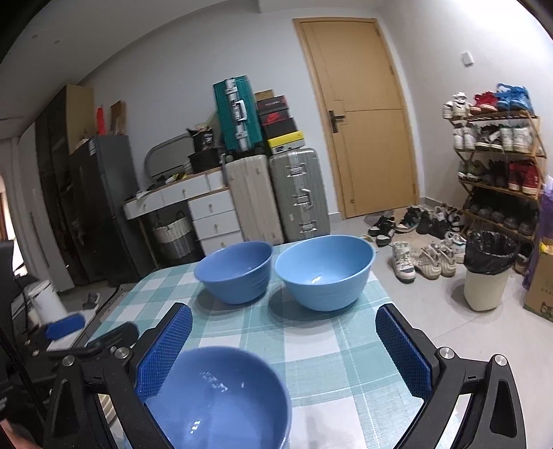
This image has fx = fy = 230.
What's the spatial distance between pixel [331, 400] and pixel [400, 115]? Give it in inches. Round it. 94
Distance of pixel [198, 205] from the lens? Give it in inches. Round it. 64
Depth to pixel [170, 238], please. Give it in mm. 1661
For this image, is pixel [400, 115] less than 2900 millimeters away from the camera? yes
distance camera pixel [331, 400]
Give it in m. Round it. 0.19
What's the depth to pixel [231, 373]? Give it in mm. 204
